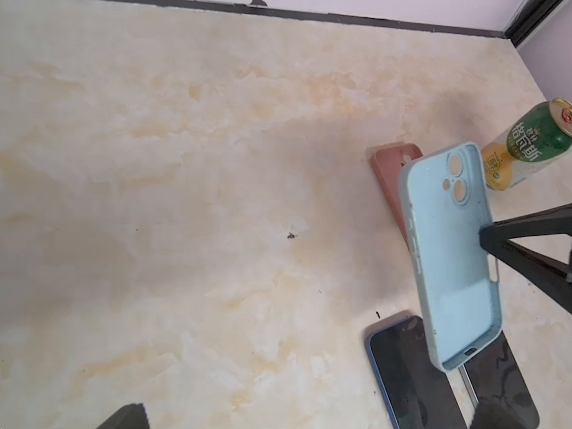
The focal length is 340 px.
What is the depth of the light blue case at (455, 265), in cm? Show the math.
True size: about 14.9 cm
Edge pixels: (436, 152), (471, 357)
Size in the image = sqrt((471 - 436)^2 + (357 - 152)^2) = 208 px
Distance from the camera = focal length * true size / size in the image = 340 * 14.9 / 208 = 24.4 cm
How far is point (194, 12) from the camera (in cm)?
41.1
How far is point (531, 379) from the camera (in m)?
0.38
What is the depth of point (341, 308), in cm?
33.6
